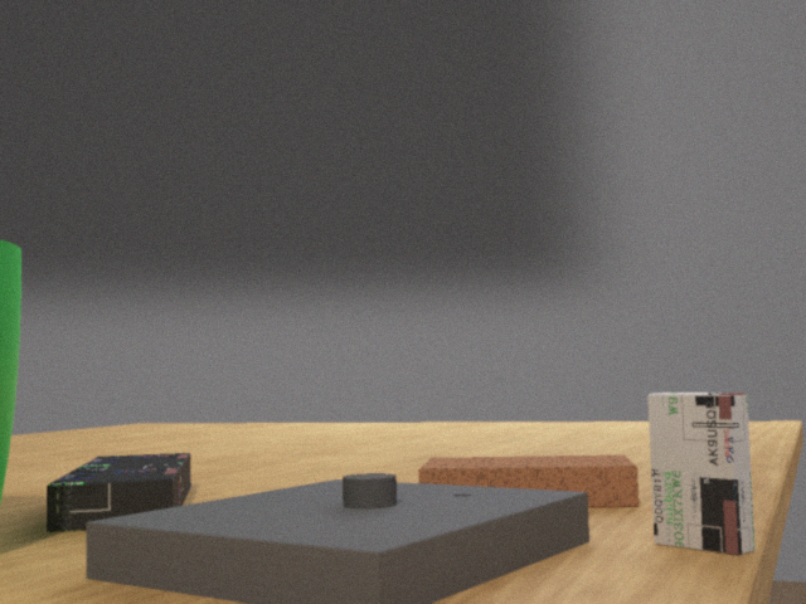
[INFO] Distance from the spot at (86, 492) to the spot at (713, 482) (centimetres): 32.7
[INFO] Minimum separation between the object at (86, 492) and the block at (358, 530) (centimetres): 7.3
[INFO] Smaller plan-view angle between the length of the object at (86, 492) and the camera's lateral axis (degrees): 81
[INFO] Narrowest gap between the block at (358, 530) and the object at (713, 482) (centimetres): 3.0
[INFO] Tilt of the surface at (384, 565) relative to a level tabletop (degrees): 90
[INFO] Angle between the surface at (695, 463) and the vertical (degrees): 0
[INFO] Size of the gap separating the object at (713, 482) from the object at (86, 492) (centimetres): 25.9
